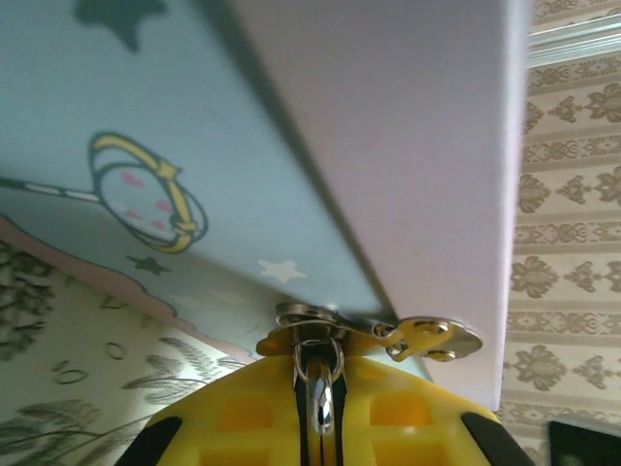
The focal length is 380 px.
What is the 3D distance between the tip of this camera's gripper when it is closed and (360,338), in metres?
0.019

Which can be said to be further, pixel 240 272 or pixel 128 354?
pixel 128 354

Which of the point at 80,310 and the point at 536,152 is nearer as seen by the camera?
the point at 80,310

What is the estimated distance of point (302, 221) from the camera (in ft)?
0.168

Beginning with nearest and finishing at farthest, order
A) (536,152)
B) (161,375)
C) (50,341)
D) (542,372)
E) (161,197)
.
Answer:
(161,197) → (50,341) → (161,375) → (542,372) → (536,152)

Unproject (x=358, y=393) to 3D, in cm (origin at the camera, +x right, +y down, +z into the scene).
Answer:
(0.8, 3.0, 7.1)

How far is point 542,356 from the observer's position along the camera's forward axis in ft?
1.918

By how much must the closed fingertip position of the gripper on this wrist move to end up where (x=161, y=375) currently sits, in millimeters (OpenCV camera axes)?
(-40, 1, 1)

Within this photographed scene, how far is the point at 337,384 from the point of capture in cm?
7.3

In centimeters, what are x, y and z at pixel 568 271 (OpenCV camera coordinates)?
(40.3, 6.0, 59.3)

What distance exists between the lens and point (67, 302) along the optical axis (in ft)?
0.241

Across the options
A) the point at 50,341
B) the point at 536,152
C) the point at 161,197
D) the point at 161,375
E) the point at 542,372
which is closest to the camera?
the point at 161,197

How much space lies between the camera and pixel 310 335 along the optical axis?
0.249 ft

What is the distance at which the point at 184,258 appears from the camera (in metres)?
0.063

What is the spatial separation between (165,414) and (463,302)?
5.6cm

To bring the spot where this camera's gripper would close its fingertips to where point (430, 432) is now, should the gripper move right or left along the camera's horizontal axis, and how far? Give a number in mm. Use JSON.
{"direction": "right", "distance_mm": 16}

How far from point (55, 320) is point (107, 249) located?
0.022 metres

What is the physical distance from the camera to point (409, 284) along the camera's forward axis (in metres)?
0.063

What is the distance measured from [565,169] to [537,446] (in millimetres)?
438

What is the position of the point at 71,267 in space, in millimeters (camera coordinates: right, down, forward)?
(-47, 6, 72)

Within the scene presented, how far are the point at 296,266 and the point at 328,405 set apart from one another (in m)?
0.024

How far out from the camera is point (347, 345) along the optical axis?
0.084 m

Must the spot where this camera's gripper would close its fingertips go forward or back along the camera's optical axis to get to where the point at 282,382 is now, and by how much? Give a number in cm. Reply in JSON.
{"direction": "back", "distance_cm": 1.8}

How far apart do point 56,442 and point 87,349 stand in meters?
0.017

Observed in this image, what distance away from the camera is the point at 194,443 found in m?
0.057

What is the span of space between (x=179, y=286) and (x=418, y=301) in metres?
0.046
